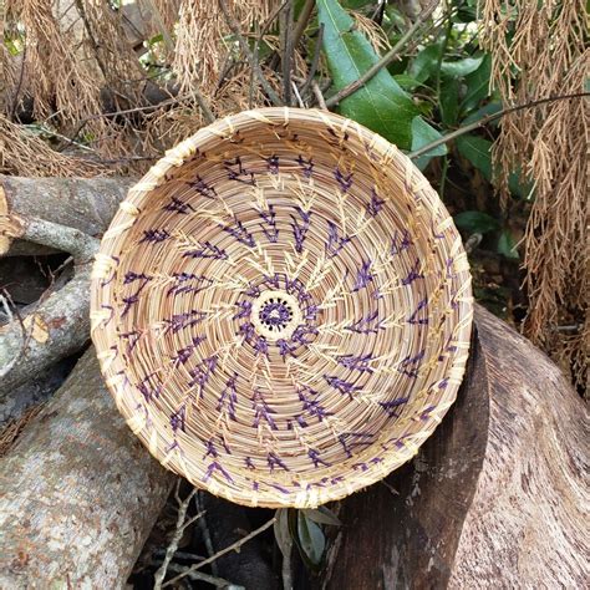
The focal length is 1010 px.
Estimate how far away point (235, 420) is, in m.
0.672
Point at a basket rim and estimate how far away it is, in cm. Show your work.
Pixel: (128, 223)
Edges: (177, 145), (386, 473)
Size in pixels = sqrt((386 - 177)**2 + (473 - 145)**2) = 389 px
Real size ~ 22.5 cm
Depth = focal length * real size / size in pixels = 1010 * 22.5 / 389 = 58.4 cm
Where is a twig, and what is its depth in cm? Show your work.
Pixel: (223, 552)
Edges: (162, 586), (275, 519)
Size in pixels = sqrt((275 - 162)**2 + (586 - 519)**2) = 131 px
Real size ~ 8.3 cm
Depth = focal length * real size / size in pixels = 1010 * 8.3 / 131 = 64.0 cm
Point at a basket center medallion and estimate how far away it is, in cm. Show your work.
Pixel: (276, 314)
Edges: (273, 290), (279, 339)
Size in pixels = sqrt((279 - 273)**2 + (339 - 290)**2) = 49 px
Real size ~ 3.4 cm
Depth = focal length * real size / size in pixels = 1010 * 3.4 / 49 = 70.1 cm
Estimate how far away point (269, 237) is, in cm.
71.8
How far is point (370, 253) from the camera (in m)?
0.693
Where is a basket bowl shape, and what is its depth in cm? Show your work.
Pixel: (281, 306)
Edges: (274, 504), (289, 108)
Size in pixels = sqrt((289 - 274)**2 + (504 - 108)**2) = 396 px
Real size ~ 26.3 cm
Depth = focal length * real size / size in pixels = 1010 * 26.3 / 396 = 67.1 cm
